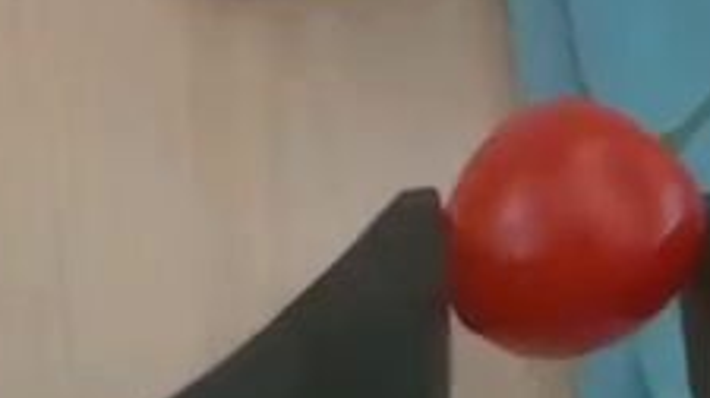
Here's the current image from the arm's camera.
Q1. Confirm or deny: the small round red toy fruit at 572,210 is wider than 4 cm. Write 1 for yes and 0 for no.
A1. 0

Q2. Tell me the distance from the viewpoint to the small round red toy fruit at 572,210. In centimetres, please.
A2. 9.2 cm.

